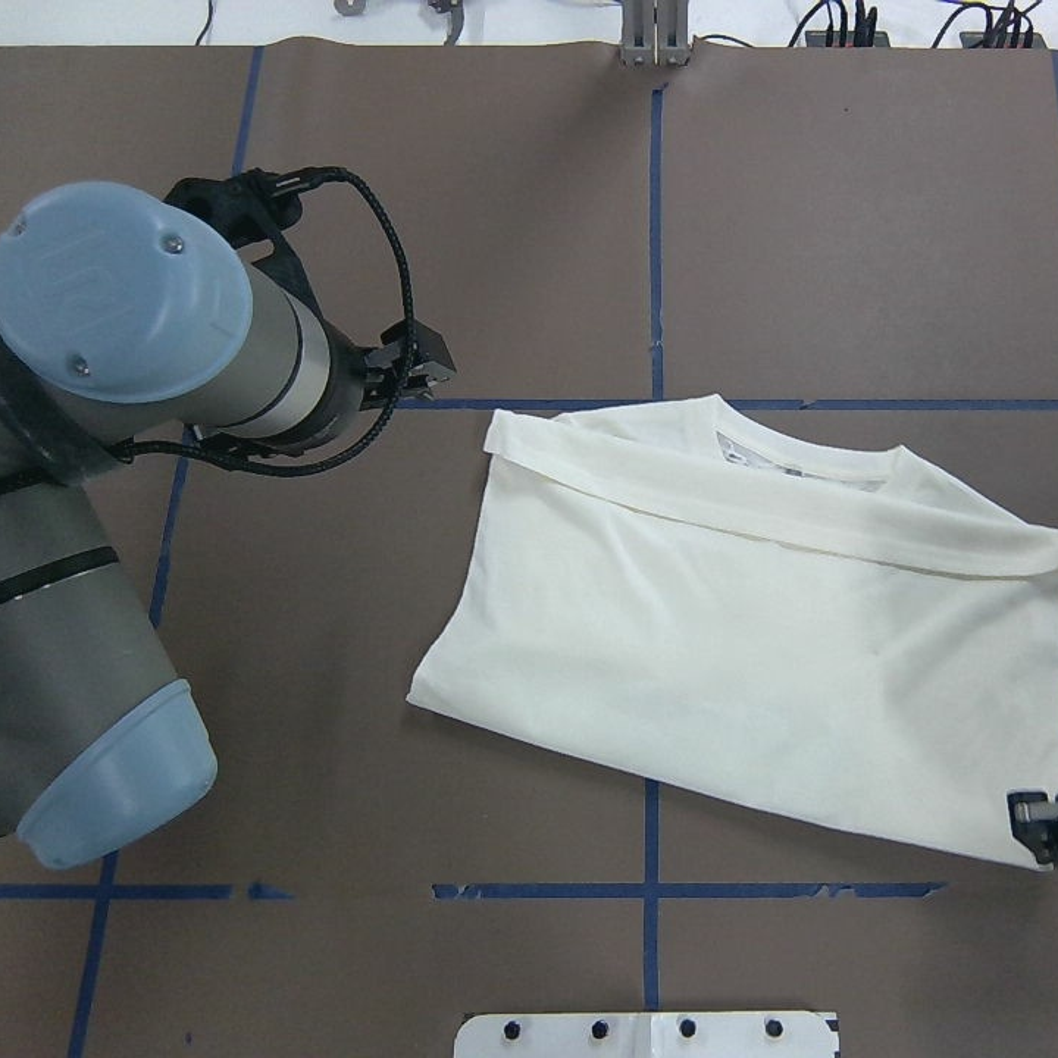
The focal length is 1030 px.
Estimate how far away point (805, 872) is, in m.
0.762
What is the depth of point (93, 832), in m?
0.391
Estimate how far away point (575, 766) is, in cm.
78.9
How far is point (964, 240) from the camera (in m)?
0.969
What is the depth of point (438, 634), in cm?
81.0
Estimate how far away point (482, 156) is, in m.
0.988
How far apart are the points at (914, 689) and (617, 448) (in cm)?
31.4
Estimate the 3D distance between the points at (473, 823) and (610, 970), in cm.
14.7
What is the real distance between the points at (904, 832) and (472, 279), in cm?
60.2
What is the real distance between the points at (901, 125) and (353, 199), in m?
0.538
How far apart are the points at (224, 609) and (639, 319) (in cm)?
42.9
